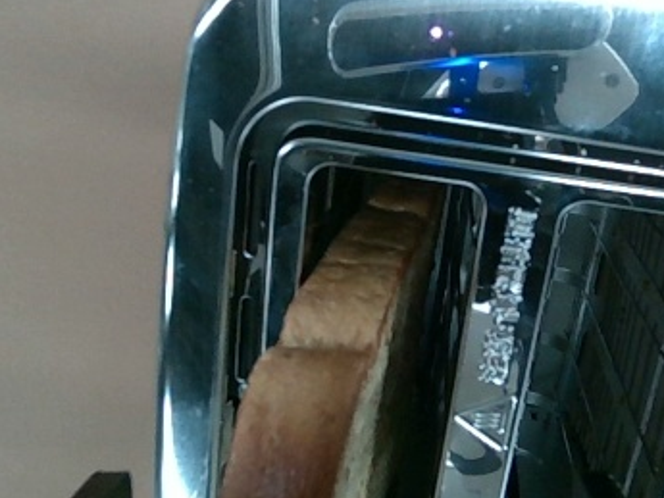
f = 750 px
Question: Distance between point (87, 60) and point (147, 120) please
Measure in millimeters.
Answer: 37 millimeters

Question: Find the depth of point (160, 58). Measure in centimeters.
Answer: 33.6 centimeters

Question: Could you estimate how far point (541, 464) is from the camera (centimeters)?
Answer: 24.6 centimeters

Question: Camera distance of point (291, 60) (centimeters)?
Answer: 14.3 centimeters

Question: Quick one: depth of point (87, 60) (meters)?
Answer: 0.343 meters

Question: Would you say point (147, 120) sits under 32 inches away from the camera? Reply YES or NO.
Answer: YES

